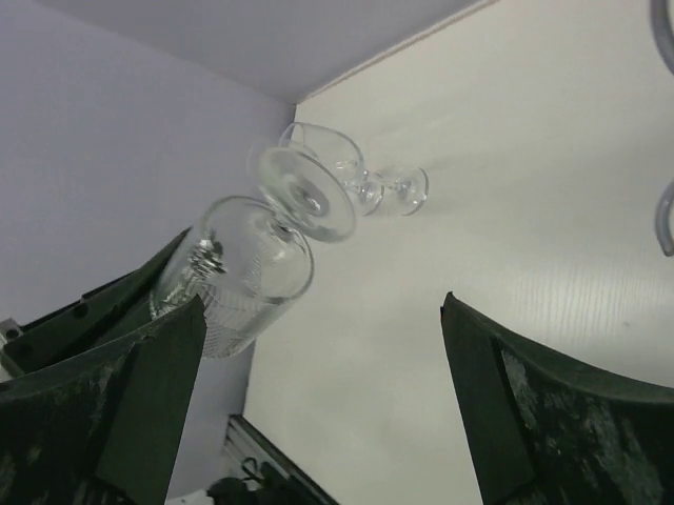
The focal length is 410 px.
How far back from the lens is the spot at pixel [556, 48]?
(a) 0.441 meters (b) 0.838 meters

(a)

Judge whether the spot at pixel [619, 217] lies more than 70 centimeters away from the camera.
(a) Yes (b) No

(b)

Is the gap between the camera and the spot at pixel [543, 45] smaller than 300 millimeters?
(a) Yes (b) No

(b)

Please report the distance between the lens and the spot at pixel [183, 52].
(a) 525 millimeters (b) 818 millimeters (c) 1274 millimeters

(b)

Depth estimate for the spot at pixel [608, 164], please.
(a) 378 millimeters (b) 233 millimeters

(a)

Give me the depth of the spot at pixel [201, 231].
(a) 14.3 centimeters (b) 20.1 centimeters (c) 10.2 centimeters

(b)

